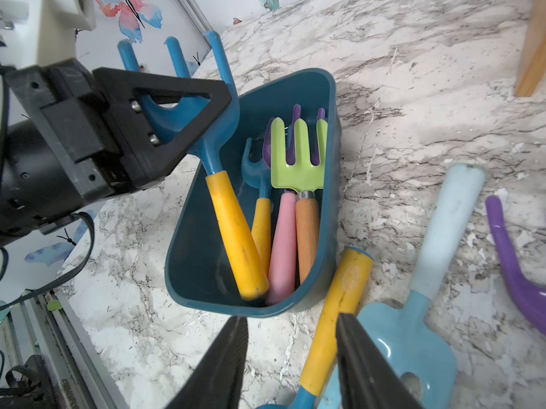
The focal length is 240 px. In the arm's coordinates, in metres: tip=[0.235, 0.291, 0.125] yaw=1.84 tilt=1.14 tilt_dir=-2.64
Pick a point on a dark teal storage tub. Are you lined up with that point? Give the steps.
Dark teal storage tub: at (199, 277)
Where the gripper would land if it went straight down: (355, 354)
Gap right in the image ≈ -0.142 m
Gap up in the image ≈ 0.065 m
Image right, in the arm's axes = (cos(yaw), sin(yaw)) = (cos(1.84), sin(1.84)) = (-0.266, 0.964)
Image up, in the arm's axes = (-sin(yaw), cos(yaw)) = (-0.964, -0.266)
Move = gap right × image right + gap up × image up = -0.142 × (-0.266, 0.964) + 0.065 × (-0.964, -0.266) = (-0.025, -0.154) m
New position = tip + move = (0.235, 0.291) + (-0.025, -0.154) = (0.210, 0.137) m
Length of the move = √((-0.025)² + (-0.154)²) = 0.156 m
Lined up (within 0.02 m)? 0.156 ≥ 0.02, so no
